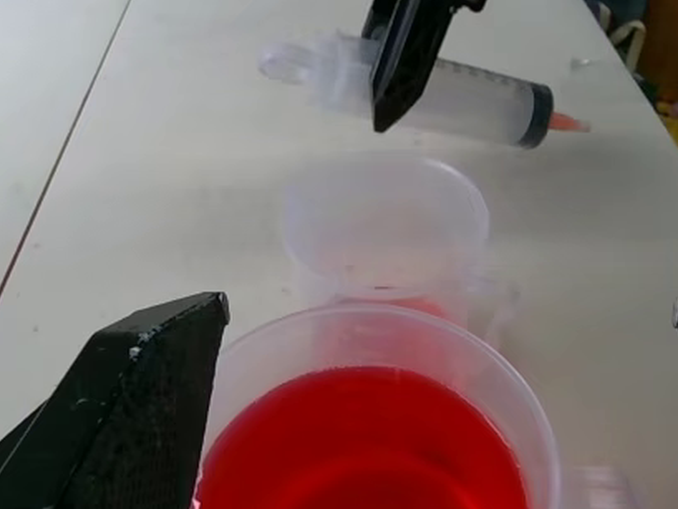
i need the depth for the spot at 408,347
It's about 0.178 m away.
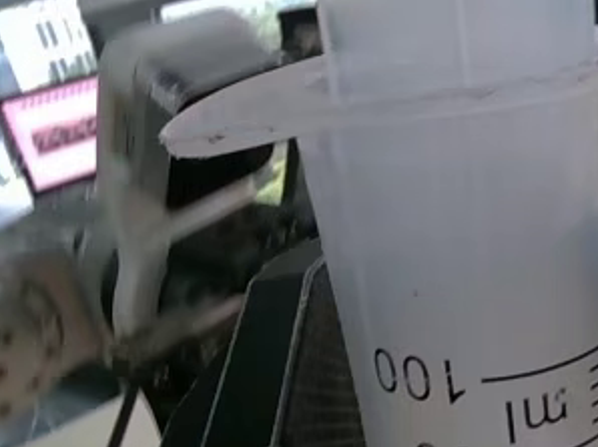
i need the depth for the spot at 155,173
It's about 0.188 m away.
